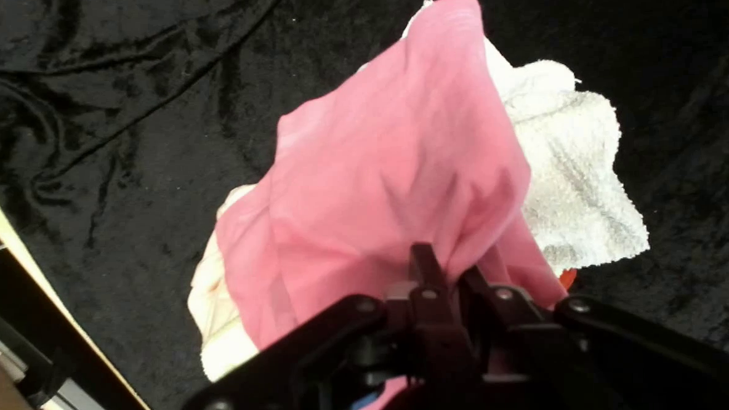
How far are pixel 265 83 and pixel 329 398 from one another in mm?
275

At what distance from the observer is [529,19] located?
337mm

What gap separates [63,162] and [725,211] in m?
0.511

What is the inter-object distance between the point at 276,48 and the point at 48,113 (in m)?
0.173

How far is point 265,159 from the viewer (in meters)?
0.344

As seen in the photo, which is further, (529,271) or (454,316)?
(529,271)

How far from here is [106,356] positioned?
0.356 m

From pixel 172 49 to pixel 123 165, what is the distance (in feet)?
0.308

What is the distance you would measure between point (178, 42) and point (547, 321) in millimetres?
317

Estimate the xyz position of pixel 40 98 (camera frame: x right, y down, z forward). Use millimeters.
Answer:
(-236, -77, 328)

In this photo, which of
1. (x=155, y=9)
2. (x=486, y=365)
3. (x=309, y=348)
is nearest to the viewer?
(x=309, y=348)

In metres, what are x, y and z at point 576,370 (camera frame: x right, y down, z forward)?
(0.042, 0.033, 0.089)

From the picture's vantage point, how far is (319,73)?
337mm

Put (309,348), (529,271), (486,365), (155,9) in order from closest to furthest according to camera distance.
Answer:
(309,348), (486,365), (529,271), (155,9)

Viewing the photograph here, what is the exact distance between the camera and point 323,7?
0.332 meters

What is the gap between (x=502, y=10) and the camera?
0.336 meters

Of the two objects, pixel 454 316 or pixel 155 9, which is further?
pixel 155 9

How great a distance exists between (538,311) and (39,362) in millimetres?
888

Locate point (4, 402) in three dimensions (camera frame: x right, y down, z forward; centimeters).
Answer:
(-54.2, 29.7, 66.9)

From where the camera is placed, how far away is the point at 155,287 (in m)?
0.351

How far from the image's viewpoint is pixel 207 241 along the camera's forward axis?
34.9cm

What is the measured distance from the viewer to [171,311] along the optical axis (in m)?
0.354
